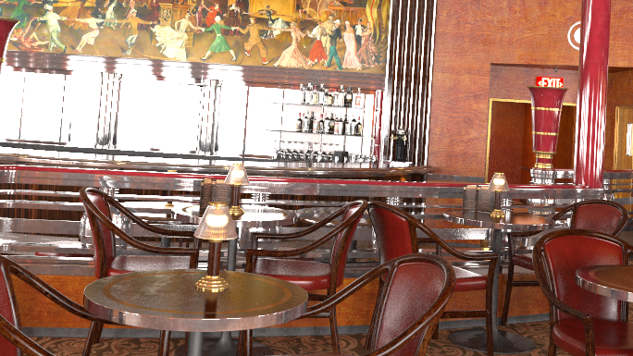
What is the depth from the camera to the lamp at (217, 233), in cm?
247.1
